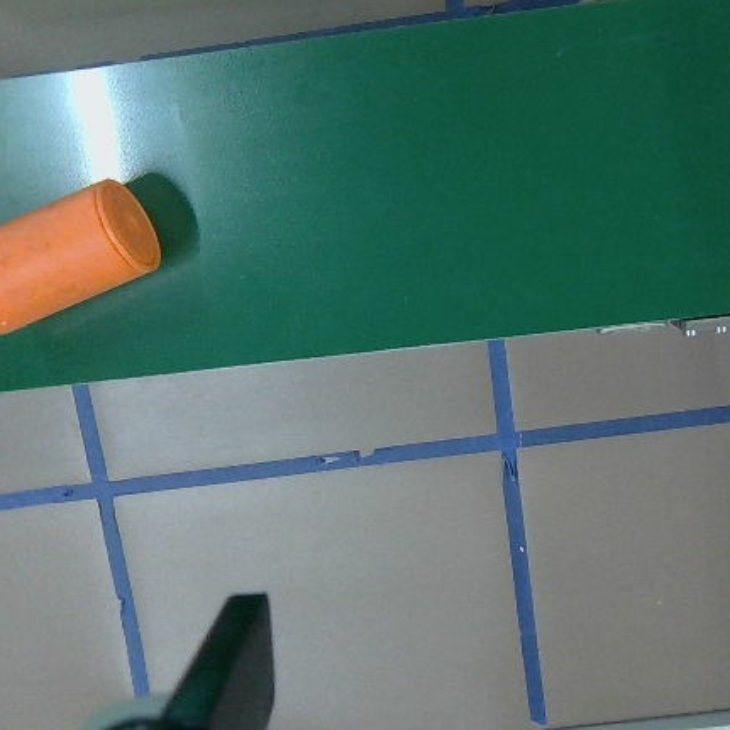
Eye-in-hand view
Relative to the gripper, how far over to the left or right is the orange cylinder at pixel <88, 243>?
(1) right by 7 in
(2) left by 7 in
(2)
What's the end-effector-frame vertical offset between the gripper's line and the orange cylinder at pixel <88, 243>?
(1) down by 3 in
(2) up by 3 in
(2)
